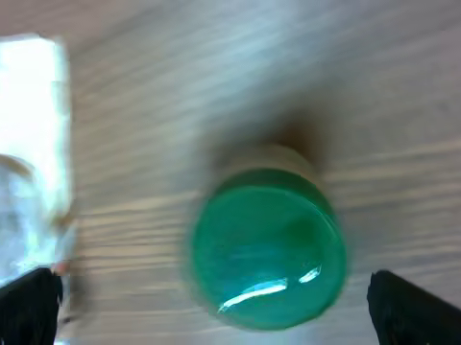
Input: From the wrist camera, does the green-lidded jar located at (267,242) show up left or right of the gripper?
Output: right
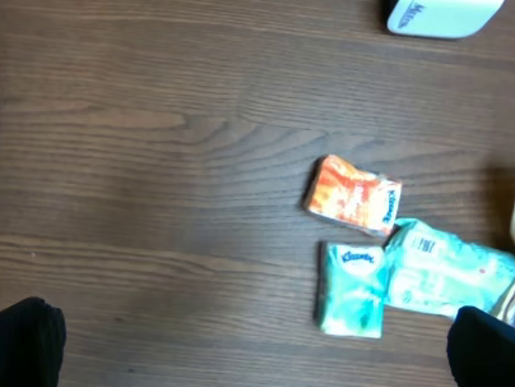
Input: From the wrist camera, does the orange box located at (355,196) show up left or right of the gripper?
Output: right
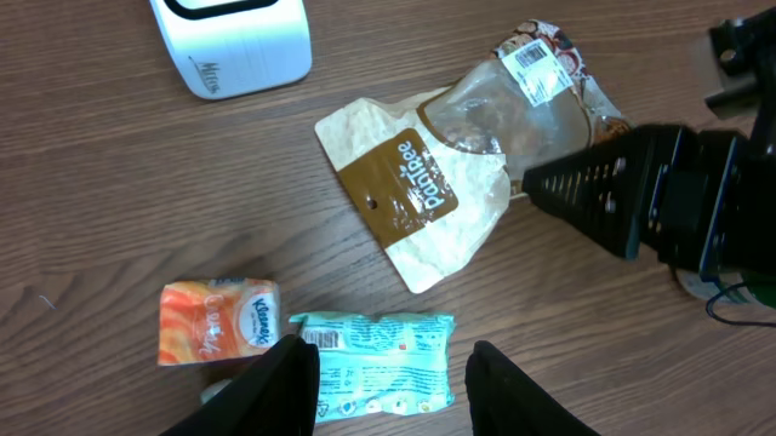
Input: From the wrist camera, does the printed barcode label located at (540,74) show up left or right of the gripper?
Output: right
